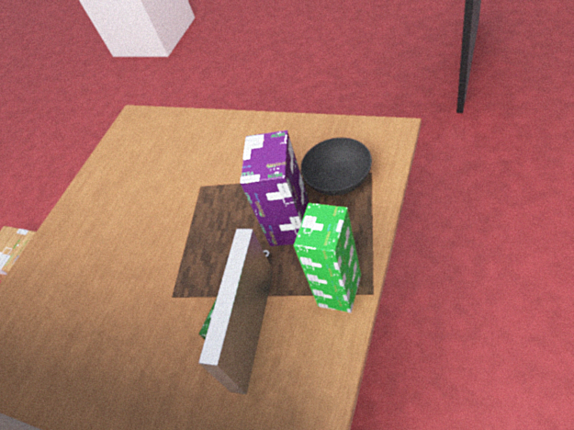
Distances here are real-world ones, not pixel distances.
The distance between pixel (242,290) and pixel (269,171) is 0.22 m.
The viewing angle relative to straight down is 39 deg.
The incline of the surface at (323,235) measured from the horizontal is 0 deg.
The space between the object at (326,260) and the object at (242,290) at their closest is 0.11 m.
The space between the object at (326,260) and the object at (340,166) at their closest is 0.16 m.
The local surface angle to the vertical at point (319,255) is 0 deg.
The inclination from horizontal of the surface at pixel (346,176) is 0 deg.
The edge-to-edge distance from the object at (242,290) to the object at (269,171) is 0.06 m.
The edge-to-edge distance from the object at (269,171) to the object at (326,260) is 0.08 m.
